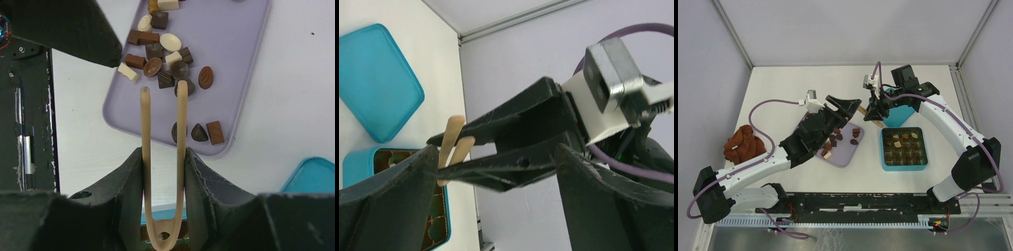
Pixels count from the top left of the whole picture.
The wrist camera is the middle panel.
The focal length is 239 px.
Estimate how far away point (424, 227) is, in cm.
12.1
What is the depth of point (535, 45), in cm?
81.1
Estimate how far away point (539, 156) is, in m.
0.19
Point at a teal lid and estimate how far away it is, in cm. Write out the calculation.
Pixel: (368, 80)
Endpoints: (341, 36), (408, 119)
Apparent span = √((408 − 341)² + (119 − 36)²) = 107 px
Real span ≈ 18.9 cm
Distance = focal length × real span ÷ apparent span = 239 × 18.9 ÷ 107 = 42.2 cm
